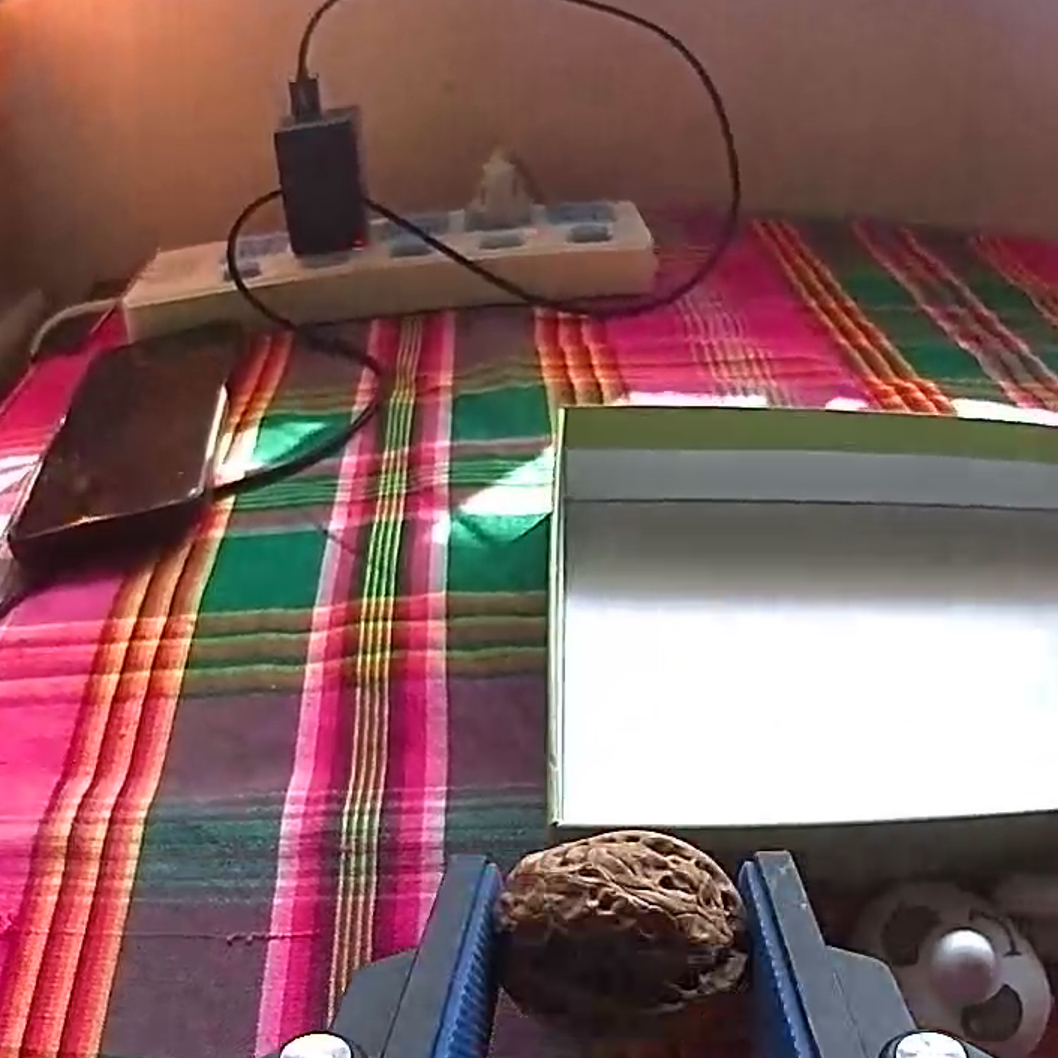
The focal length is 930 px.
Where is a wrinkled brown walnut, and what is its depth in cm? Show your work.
Position in the image: (621, 947)
Endpoints: (499, 930), (745, 930)
Apparent size = 745 - 499 = 246 px
Real size ≈ 2.9 cm
Distance from the camera = focal length * real size / apparent size = 930 * 2.9 / 246 = 11.0 cm
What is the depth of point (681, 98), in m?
0.458
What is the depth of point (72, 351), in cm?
39.4
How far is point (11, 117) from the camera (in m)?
0.392
